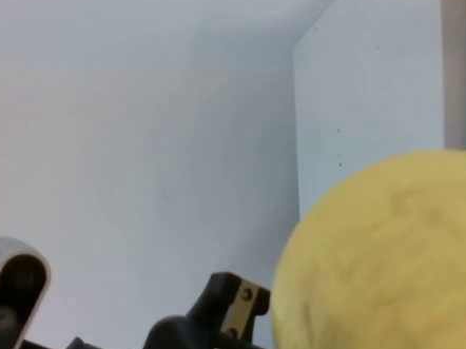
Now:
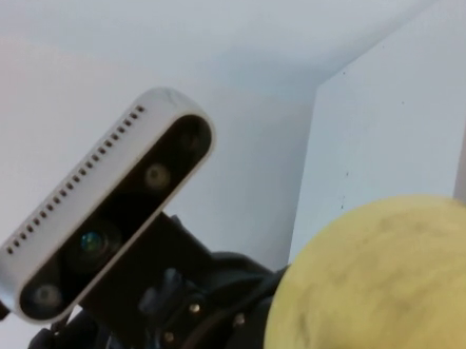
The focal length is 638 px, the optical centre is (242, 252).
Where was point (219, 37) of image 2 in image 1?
[182, 20]
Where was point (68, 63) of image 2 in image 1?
[41, 80]
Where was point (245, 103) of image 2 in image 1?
[224, 80]
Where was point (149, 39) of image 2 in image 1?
[114, 38]
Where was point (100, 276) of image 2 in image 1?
moved
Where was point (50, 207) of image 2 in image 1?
moved
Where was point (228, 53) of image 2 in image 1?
[195, 34]
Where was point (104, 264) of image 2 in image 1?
moved
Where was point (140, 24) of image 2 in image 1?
[101, 25]
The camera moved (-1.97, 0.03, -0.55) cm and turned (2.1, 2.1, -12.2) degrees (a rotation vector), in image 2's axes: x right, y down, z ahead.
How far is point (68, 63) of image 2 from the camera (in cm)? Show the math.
Match in image 1: (41, 80)
Lens distortion: small
Without the rotation = (41, 80) rotated by (-2.1, -2.1, 12.2) degrees = (56, 62)
Shift in x = 56 - 68 = -12 px
Pixels from centre = 56 - 242 = -186 px
Depth = (focal length × move right - pixels from centre × move ahead) / shift = (638 × (-1.97) - (-186) × (-0.55)) / (-12) = (-1256.86 - 102.3) / (-12) = -1359.16 / (-12) = 113.3 cm
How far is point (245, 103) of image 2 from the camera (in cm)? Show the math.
Match in image 1: (224, 80)
Lens distortion: small
Without the rotation = (224, 80) rotated by (-2.1, -2.1, 12.2) degrees = (235, 102)
Shift in x = 235 - 245 = -10 px
Pixels from centre = 235 - 242 = -7 px
Depth = (focal length × move right - pixels from centre × move ahead) / shift = (638 × (-1.97) - (-7) × (-0.55)) / (-10) = (-1256.86 - 3.85) / (-10) = -1260.71 / (-10) = 126.1 cm
